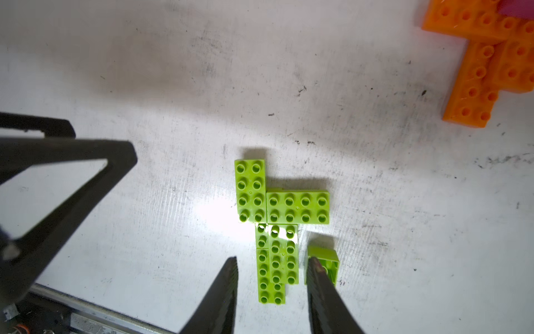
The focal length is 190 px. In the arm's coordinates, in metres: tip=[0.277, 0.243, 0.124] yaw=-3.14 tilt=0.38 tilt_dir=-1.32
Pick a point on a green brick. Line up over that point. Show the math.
Green brick: pixel (249, 169)
Spot straight below the gripper: (282, 206)
Offset right in the picture ≈ -0.034 m
Offset up in the picture ≈ 0.035 m
Picture right, in the arm's axes = (cos(yaw), sin(yaw)) = (cos(-3.14), sin(-3.14)) = (-1.000, -0.002)
Picture up, in the arm's axes = (-sin(yaw), cos(yaw)) = (0.002, -1.000)
Move = offset right * picture right + offset up * picture up = -0.034 * (-1.000, -0.002) + 0.035 * (0.002, -1.000) = (0.034, -0.035) m
Goal = tip + move = (0.277, 0.243) + (0.034, -0.035) = (0.311, 0.208) m
Distance to move = sqrt(0.034^2 + (-0.035)^2) = 0.049 m
Lined up before the move (within 0.02 m)? 0.049 >= 0.02, so no
